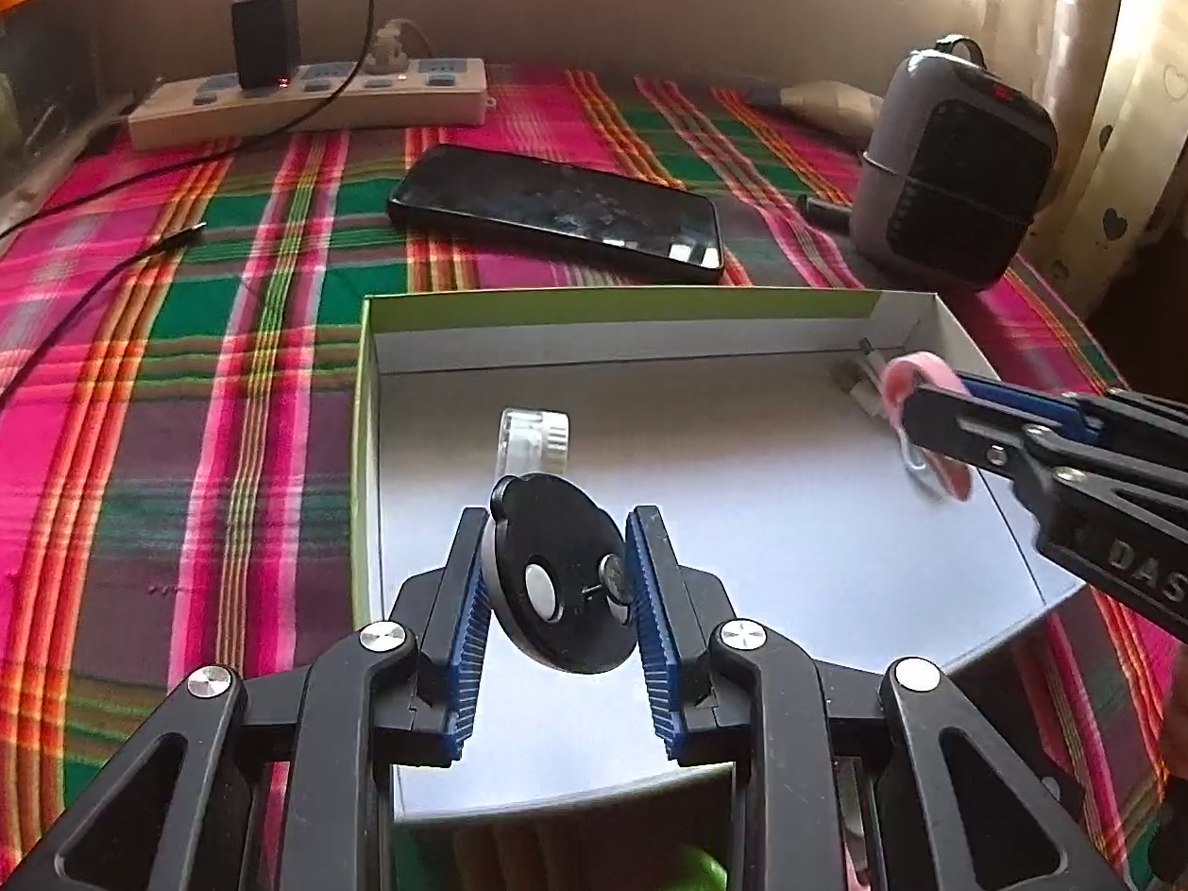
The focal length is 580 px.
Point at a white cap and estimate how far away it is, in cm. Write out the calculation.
Position in the image: (534, 439)
Edge pixels: (499, 442), (567, 448)
Apparent size = sqrt((567 - 499)^2 + (448 - 442)^2) = 68 px
Actual size ≈ 1.9 cm
Depth = focal length * actual size / apparent size = 580 * 1.9 / 68 = 16.2 cm
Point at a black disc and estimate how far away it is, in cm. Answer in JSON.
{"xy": [550, 528], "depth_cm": 10.8}
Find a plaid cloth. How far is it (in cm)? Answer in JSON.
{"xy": [145, 520], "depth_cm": 14.8}
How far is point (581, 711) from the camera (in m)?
0.132
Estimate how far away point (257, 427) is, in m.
0.180
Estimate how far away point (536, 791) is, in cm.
11.6
